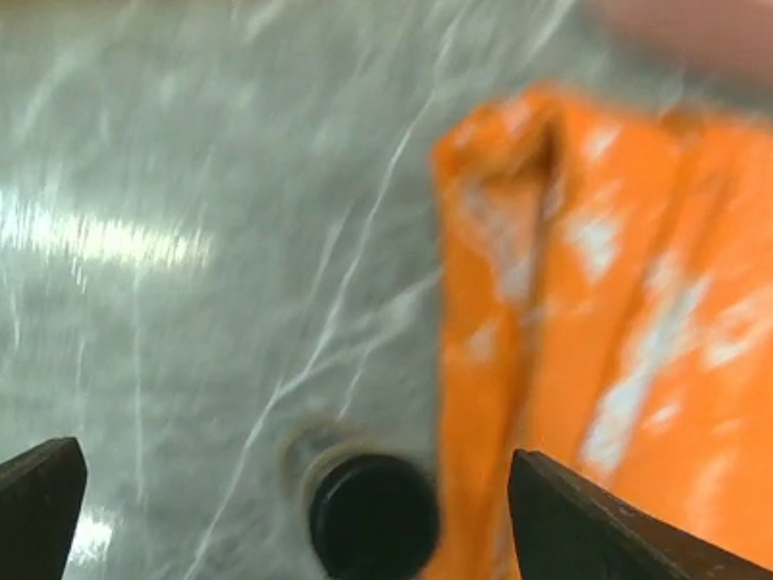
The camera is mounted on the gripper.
Operator: What forward advance puts the fingertips level with the orange cloth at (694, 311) in mm? A rough figure will do.
Robot: 136 millimeters.
Operator: Side offset from my fingertips to the orange cloth in mm? A rough figure will do.
Robot: Right by 156 millimeters.
